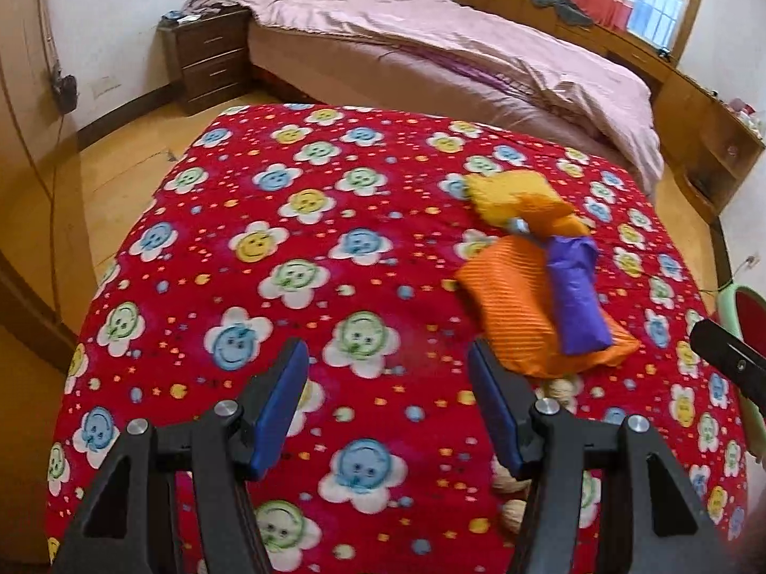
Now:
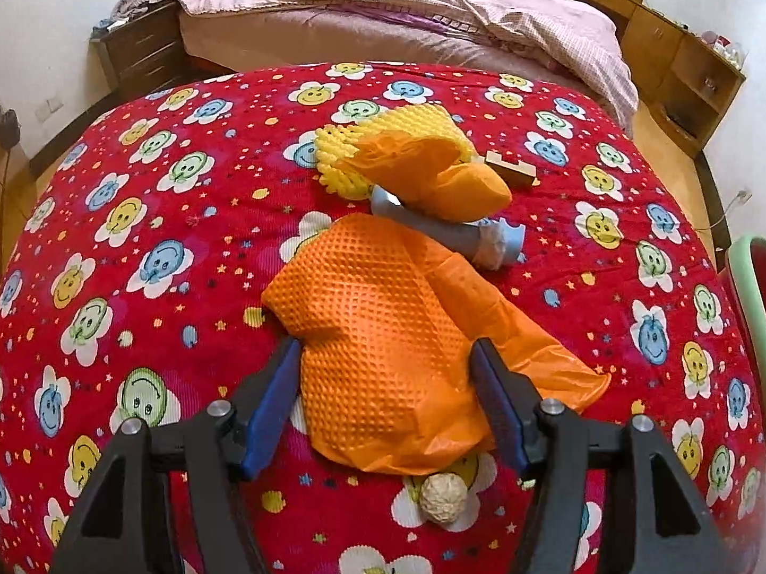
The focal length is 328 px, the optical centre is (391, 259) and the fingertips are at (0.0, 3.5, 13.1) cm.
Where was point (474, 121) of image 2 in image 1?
[553, 185]
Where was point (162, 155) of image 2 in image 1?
[331, 162]
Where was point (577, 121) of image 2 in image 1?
[617, 190]
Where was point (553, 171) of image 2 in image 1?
[602, 225]
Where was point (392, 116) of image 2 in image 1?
[513, 176]
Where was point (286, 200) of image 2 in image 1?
[451, 218]
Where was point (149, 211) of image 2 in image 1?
[337, 203]
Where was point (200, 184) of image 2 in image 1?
[380, 193]
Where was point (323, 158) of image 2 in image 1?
[479, 196]
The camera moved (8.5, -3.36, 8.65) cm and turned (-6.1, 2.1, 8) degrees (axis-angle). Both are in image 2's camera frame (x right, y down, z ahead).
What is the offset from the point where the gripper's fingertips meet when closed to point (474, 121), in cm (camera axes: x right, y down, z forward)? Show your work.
In image 1: (553, 185)
Lens distortion: too large to triangulate
Depth: about 21.6 cm
Right of the camera: about 6.0 cm
Down from the camera: about -10.0 cm
Offset = (right, down, depth) - fingertips = (6.0, -10.0, 21.6) - (0.0, 3.5, 13.1) = (6.0, -13.5, 8.5) cm
Would the fingertips close on that exact spot? no
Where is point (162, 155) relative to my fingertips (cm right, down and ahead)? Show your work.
In image 1: (331, 162)
Lens distortion: too large to triangulate
Depth: about 18.1 cm
Right of the camera: about -16.2 cm
Down from the camera: about -7.4 cm
Offset = (right, down, depth) - fingertips = (-16.2, -7.4, 18.1) - (0.0, 3.5, 13.1) = (-16.2, -10.9, 5.0) cm
Would the fingertips close on that exact spot? no
